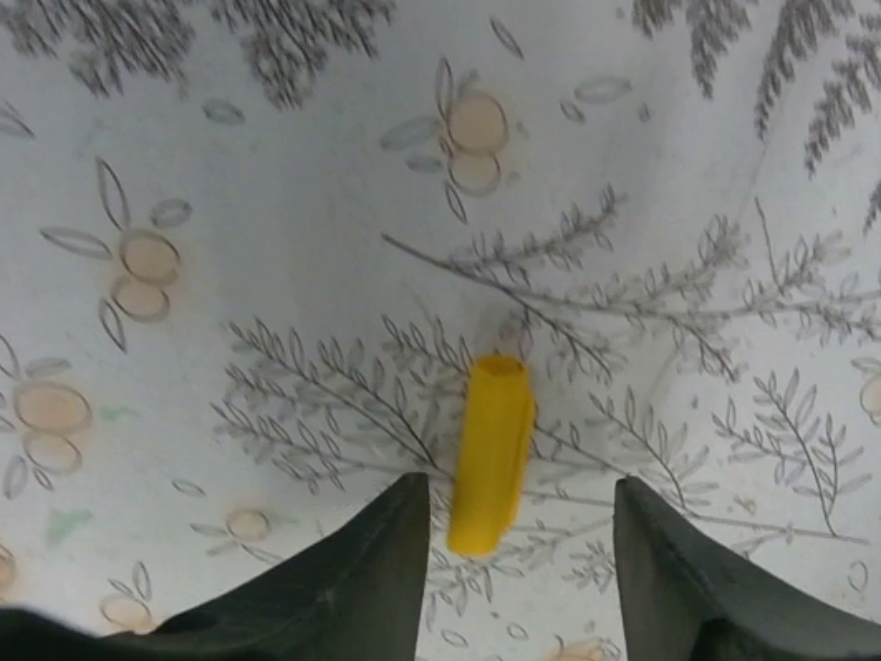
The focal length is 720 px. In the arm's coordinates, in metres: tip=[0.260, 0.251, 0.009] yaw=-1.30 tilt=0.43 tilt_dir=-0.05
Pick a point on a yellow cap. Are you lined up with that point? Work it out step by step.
Yellow cap: at (495, 431)
Going straight down, the gripper lands at: (519, 486)
Gap right in the image ≈ -0.005 m
Gap up in the image ≈ 0.016 m
Image right, in the arm's axes = (cos(yaw), sin(yaw)) = (cos(-1.30), sin(-1.30)) = (0.267, -0.964)
Image up, in the arm's axes = (-sin(yaw), cos(yaw)) = (0.964, 0.267)
Move = gap right × image right + gap up × image up = -0.005 × (0.267, -0.964) + 0.016 × (0.964, 0.267) = (0.014, 0.009) m
Target = tip + move = (0.260, 0.251) + (0.014, 0.009) = (0.274, 0.260) m
Length of the move = √(0.014² + 0.009²) = 0.017 m
Lined up (within 0.02 m)? 0.017 < 0.02, so yes
